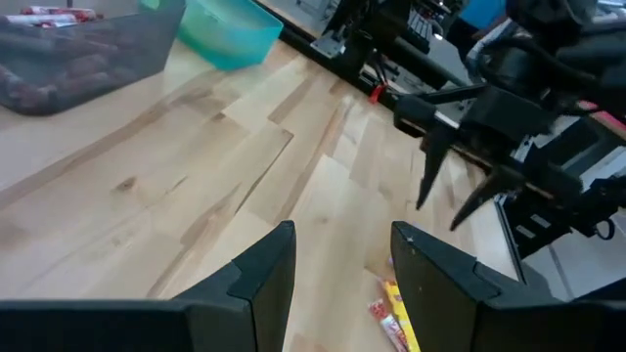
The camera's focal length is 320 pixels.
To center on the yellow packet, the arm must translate right.
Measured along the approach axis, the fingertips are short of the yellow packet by 0.147 meters.
